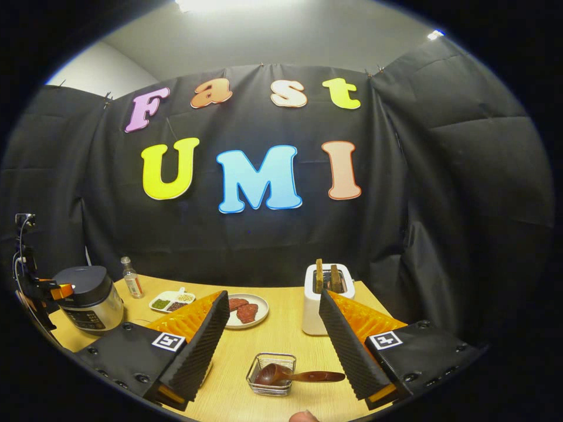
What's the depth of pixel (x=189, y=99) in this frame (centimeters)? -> 77.9 centimeters
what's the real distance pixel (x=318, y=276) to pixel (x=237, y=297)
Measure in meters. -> 0.354 meters
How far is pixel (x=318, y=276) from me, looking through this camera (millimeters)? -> 411 millimeters
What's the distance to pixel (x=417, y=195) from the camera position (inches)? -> 27.6 inches
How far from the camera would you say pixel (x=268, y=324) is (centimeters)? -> 45.3 centimeters
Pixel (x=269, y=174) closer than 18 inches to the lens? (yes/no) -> no
